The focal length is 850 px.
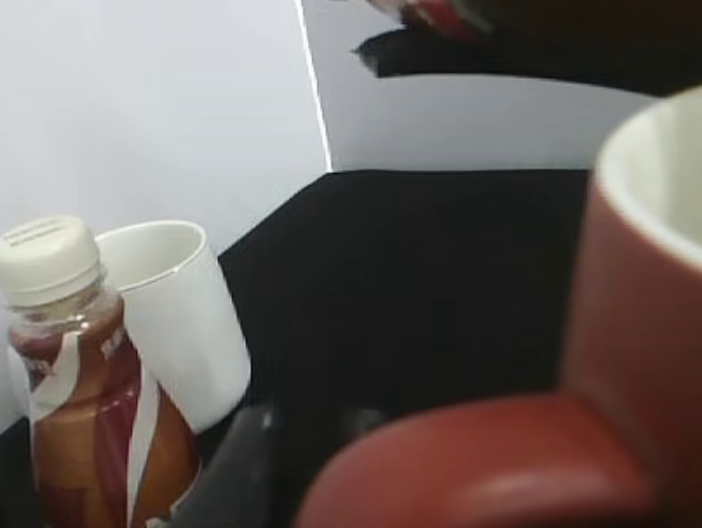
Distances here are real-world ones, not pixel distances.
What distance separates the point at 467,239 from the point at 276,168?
18.2 centimetres

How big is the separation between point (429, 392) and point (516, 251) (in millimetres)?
149

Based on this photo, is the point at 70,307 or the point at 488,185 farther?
the point at 488,185

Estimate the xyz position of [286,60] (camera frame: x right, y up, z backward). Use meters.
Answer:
(-0.051, 0.162, -0.676)

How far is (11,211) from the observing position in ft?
1.460

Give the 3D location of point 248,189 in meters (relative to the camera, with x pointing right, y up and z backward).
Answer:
(-0.076, 0.056, -0.631)

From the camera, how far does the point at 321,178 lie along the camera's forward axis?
0.704 m

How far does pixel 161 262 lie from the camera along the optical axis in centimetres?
44.9

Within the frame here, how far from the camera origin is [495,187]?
24.56 inches

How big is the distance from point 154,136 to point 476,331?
240 mm

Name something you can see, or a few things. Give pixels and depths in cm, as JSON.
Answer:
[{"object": "white cup", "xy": [176, 312], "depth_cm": 39.6}, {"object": "small brown-and-white plastic bottle", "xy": [89, 429], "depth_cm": 26.5}]

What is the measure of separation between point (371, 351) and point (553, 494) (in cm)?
38.4

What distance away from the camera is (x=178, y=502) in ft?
0.923

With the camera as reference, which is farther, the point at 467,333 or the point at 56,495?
the point at 467,333

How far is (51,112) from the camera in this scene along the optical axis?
466 mm

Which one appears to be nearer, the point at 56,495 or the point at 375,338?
the point at 56,495

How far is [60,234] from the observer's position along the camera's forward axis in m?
0.257

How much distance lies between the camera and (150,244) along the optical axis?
45.2cm
